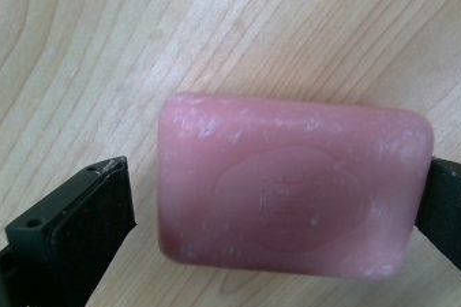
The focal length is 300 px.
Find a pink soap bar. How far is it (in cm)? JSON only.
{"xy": [292, 178], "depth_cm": 6.9}
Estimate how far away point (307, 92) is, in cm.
10.3
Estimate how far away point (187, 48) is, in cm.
10.1
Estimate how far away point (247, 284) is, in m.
0.125
